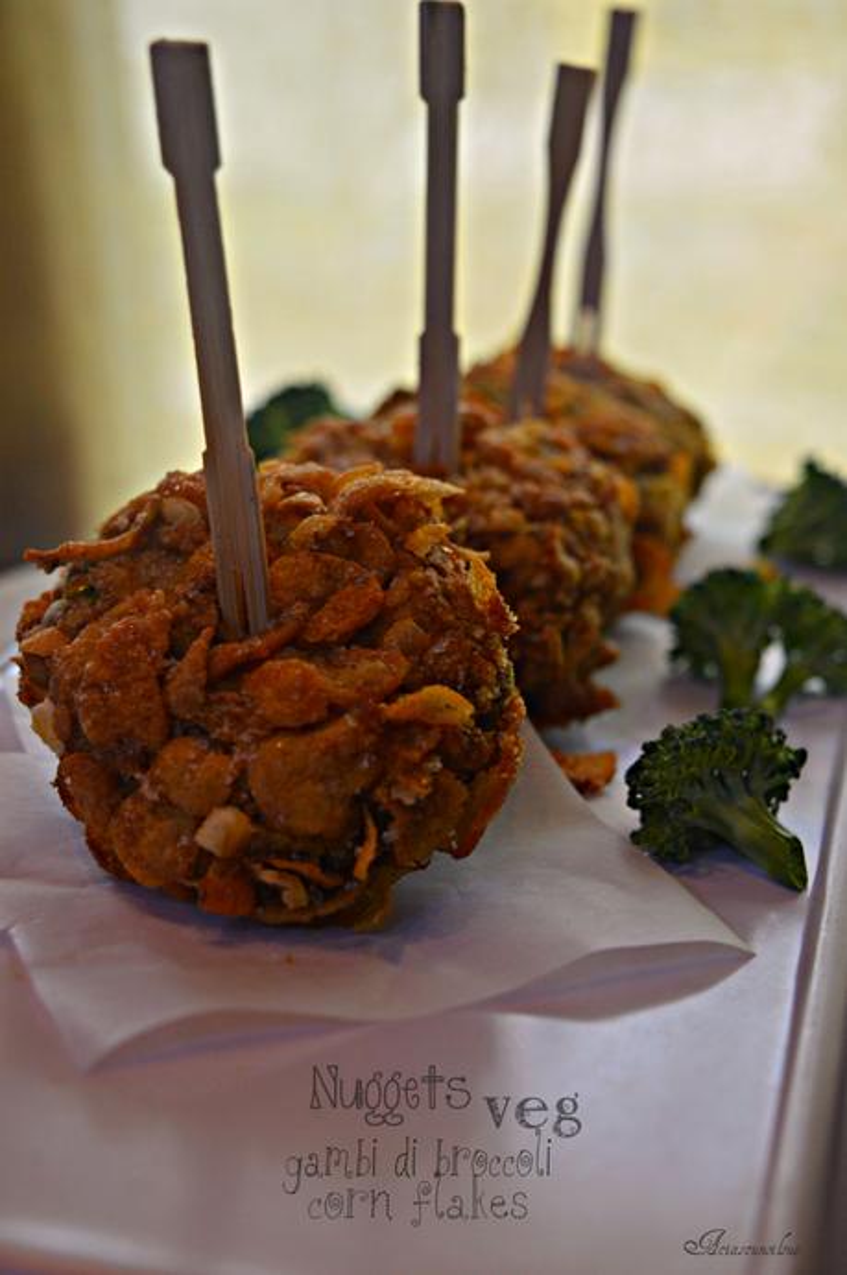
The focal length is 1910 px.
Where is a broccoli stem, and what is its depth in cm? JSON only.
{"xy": [757, 836], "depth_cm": 20.1}
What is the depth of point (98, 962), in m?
0.179
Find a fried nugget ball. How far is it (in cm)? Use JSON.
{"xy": [281, 702], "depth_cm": 18.0}
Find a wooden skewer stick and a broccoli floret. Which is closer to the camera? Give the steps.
Wooden skewer stick: pixel (211, 334), depth ≈ 17.9 cm
Broccoli floret: pixel (718, 792), depth ≈ 20.3 cm
Depths: 17.9 < 20.3
Closer to the camera: wooden skewer stick
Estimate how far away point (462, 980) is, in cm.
18.0
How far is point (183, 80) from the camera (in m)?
0.167
